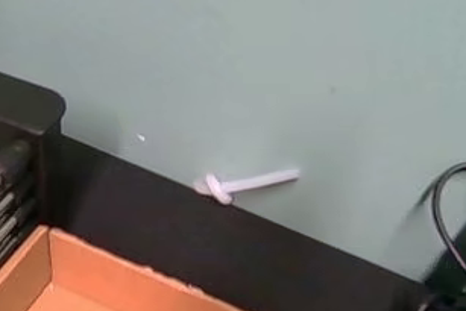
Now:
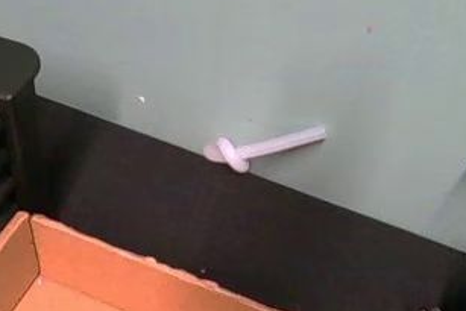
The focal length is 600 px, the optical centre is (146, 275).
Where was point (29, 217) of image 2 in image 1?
[48, 231]
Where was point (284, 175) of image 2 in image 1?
[261, 207]
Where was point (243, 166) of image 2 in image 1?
[227, 198]
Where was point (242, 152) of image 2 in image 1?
[226, 187]
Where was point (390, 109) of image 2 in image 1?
[349, 157]
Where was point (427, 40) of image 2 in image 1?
[377, 103]
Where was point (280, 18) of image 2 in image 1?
[260, 79]
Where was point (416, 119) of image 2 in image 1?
[369, 165]
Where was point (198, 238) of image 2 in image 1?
[186, 257]
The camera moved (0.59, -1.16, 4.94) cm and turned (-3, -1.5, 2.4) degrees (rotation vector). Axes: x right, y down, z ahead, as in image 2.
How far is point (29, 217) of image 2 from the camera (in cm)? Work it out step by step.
Match in image 1: (48, 231)
Lens distortion: small
With the camera's turn undone = (48, 231) rotated by (3, 1.5, -2.4) degrees = (61, 203)
Disparity in x = 61 − 29 = 32 px
Pixels from centre = 61 − 146 = -85 px
Depth = (focal length × move right − pixels from centre × move ahead) / disparity = (600 × 0.59 − (-85) × 4.94) / 32 = (354 − (-419.9)) / 32 = 773.9 / 32 = 24.2 cm
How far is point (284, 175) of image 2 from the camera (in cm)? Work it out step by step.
Match in image 1: (261, 207)
Lens distortion: small
With the camera's turn undone = (261, 207) rotated by (3, 1.5, -2.4) degrees = (275, 169)
Disparity in x = 275 − 284 = -9 px, too small to triangulate
Depth by eye ≈ 31.2 cm
